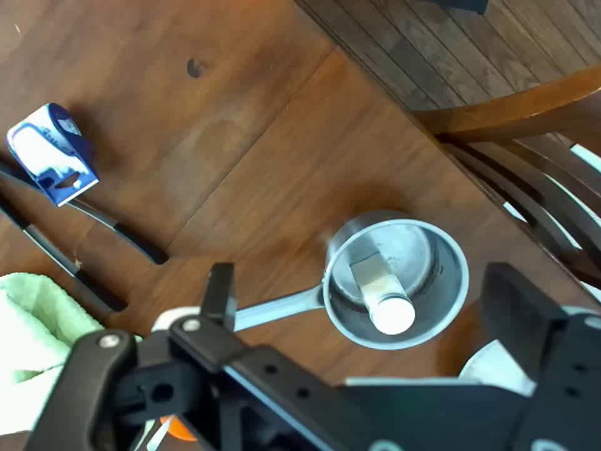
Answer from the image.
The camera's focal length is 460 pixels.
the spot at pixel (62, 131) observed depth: 443 millimetres
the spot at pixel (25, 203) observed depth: 506 millimetres
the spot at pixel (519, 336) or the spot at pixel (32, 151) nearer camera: the spot at pixel (519, 336)
